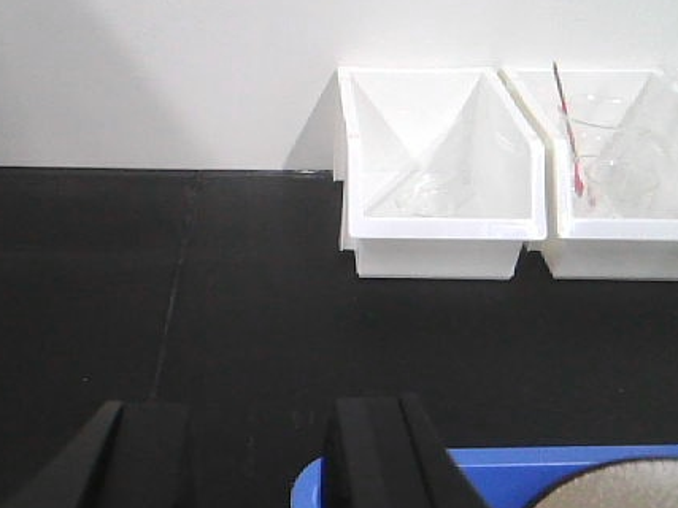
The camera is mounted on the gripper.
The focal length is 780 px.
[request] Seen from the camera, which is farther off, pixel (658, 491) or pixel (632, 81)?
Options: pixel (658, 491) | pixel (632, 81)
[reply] pixel (632, 81)
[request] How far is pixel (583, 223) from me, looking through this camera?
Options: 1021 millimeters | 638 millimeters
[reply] 638 millimeters
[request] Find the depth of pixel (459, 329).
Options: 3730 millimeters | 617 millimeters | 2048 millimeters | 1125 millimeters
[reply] 617 millimeters
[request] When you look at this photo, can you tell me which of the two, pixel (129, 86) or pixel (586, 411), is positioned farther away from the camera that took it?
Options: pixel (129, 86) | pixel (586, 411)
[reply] pixel (129, 86)
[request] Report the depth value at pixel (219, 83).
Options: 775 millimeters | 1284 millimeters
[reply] 775 millimeters
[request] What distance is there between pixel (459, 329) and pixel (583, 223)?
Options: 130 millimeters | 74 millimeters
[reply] 130 millimeters
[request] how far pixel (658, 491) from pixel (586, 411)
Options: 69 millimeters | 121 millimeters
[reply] 121 millimeters
